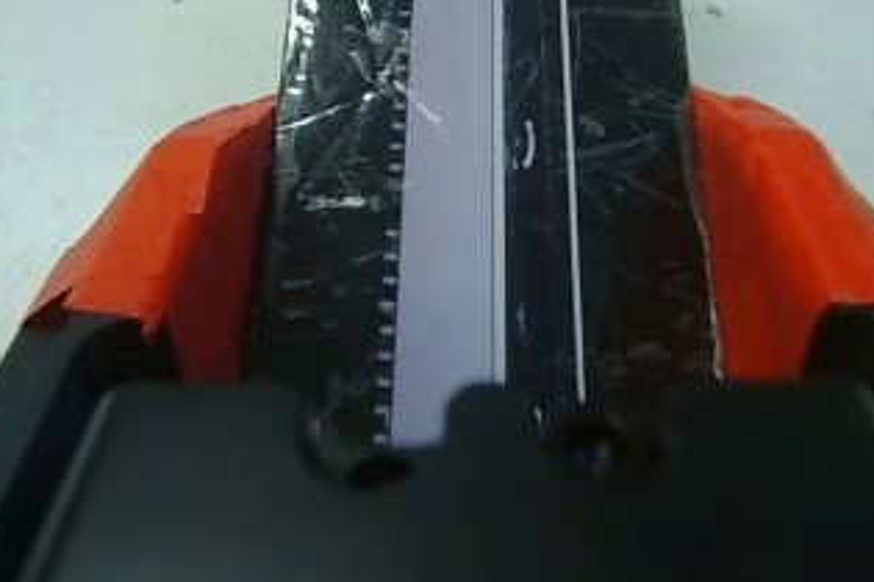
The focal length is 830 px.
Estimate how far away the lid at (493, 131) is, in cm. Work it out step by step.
Physical size ≈ 5.9 cm
Opposite edges: (276, 131), (692, 131)
Size in the image = 692 - 276 = 416 px
Distance from the camera = focal length * physical size / size in the image = 830 * 5.9 / 416 = 11.8 cm
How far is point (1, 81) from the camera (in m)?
0.16
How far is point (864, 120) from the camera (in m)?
0.17
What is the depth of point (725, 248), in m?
0.11
